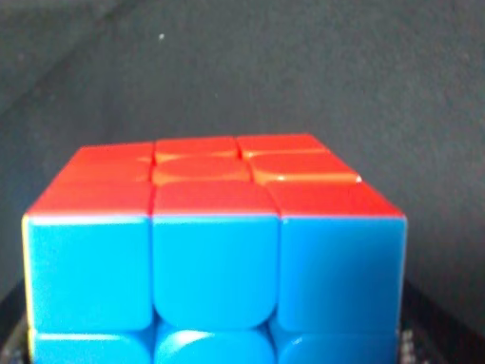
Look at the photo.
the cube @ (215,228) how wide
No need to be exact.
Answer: 18 mm.
